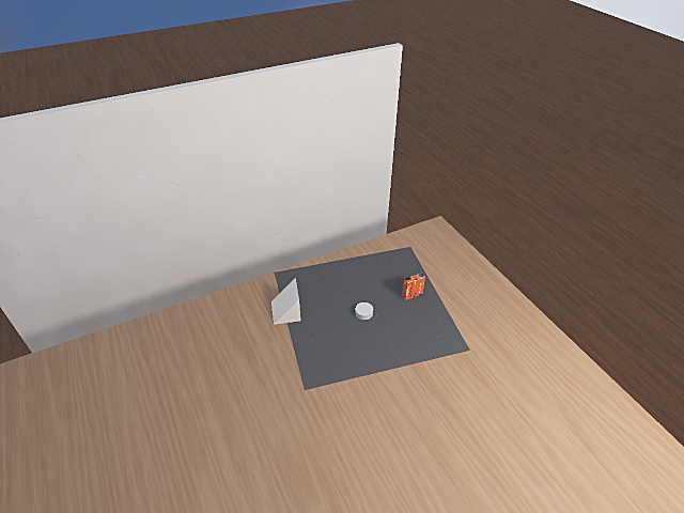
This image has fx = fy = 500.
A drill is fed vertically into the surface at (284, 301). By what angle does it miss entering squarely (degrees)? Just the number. 49
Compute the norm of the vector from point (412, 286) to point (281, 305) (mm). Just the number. 305
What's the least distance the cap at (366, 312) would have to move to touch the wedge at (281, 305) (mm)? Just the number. 127
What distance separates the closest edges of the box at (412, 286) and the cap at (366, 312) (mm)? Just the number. 86
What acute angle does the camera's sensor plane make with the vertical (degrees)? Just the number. 43
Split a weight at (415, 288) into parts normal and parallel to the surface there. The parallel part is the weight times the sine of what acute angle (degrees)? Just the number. 90
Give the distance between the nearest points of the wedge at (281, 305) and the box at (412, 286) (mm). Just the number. 248
